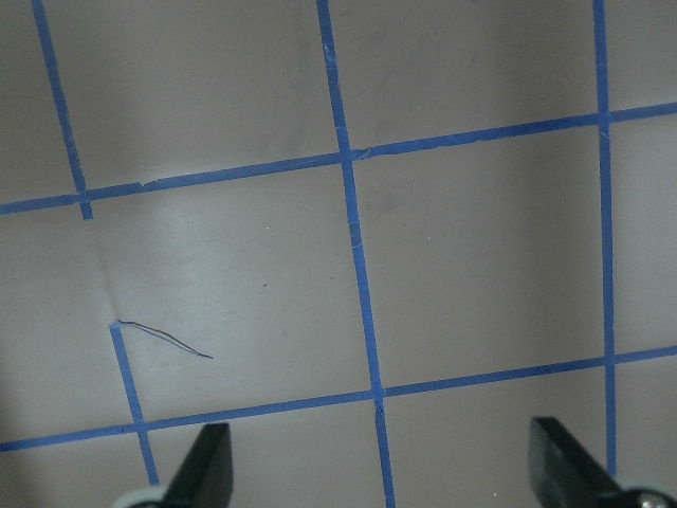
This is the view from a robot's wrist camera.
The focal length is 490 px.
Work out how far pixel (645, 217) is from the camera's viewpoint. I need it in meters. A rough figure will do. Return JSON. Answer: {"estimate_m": 0.47}
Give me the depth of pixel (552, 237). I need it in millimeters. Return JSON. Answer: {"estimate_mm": 471}
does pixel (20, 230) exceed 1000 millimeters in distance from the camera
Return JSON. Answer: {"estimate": false}
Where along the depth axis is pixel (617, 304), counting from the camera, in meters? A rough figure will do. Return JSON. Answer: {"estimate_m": 0.49}
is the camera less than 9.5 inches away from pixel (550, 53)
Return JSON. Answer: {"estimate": false}
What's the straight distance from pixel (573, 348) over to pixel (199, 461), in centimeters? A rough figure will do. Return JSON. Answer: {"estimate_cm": 46}
